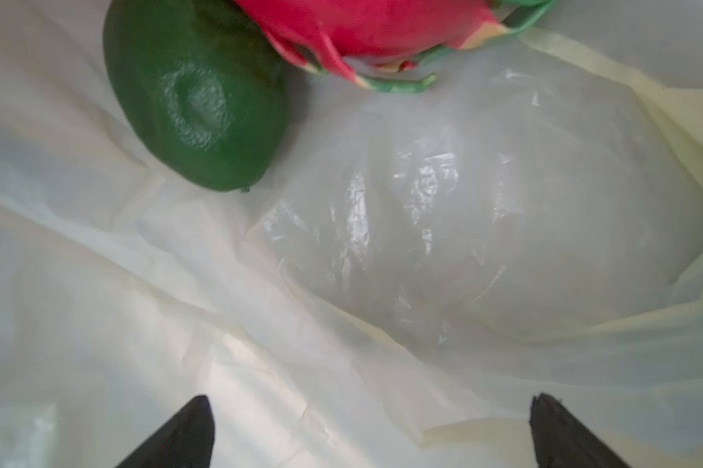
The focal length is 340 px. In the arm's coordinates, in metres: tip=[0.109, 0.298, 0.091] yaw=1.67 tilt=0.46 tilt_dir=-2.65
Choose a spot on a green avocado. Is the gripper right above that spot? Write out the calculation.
Green avocado: pixel (196, 69)
Spot straight below the gripper: (397, 318)
Error right in the picture ≈ -0.070 m
Error up in the picture ≈ 0.101 m
Picture right, in the arm's axes = (cos(yaw), sin(yaw)) = (cos(1.67), sin(1.67)) = (-0.099, 0.995)
Picture up, in the arm's axes = (-sin(yaw), cos(yaw)) = (-0.995, -0.099)
Move = error right · picture right + error up · picture up = -0.070 · (-0.099, 0.995) + 0.101 · (-0.995, -0.099) = (-0.094, -0.080) m
Target = tip + move = (0.109, 0.298) + (-0.094, -0.080) = (0.015, 0.218) m
Length of the move = √((-0.094)² + (-0.080)²) = 0.123 m
Lined up (within 0.02 m)? 0.123 ≥ 0.02, so no
